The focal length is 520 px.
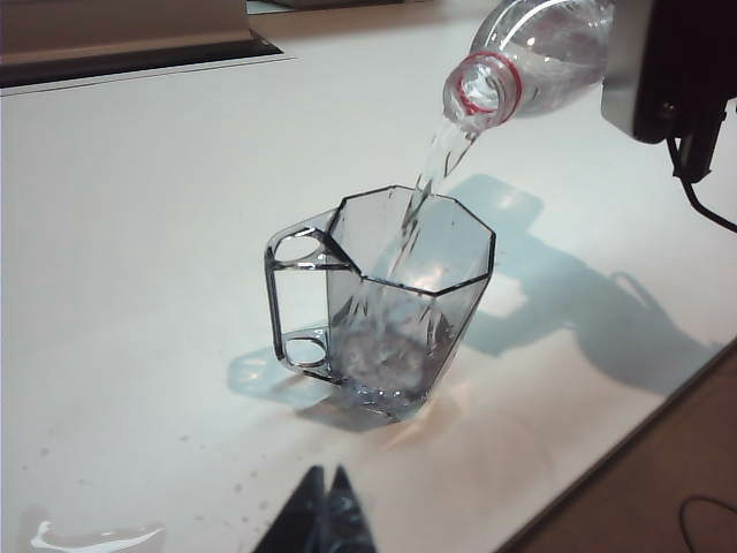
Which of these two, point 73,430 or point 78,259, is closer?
point 73,430

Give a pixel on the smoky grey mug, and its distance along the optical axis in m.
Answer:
(396, 298), 0.220 m

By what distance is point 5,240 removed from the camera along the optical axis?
0.348m

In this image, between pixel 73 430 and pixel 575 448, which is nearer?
pixel 73 430

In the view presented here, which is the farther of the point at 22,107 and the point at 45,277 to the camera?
the point at 22,107

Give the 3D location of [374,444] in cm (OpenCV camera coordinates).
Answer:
(-0.2, 8.7, 27.4)

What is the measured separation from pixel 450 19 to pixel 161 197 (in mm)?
655

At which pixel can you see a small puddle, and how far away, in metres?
(82, 535), 0.224 metres

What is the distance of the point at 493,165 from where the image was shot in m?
0.516

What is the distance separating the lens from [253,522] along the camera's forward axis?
0.237m

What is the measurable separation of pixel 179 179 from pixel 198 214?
53 millimetres

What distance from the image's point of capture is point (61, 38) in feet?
1.869

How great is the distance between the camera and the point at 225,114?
0.518 m

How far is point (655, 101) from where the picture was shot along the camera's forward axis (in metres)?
0.236

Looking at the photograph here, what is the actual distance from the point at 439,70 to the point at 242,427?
563 mm

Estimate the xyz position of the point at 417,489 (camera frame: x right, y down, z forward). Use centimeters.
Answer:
(1.9, 10.4, 25.9)

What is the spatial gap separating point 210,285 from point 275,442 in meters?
0.124

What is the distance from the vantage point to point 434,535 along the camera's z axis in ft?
0.799

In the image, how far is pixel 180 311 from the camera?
12.72 inches
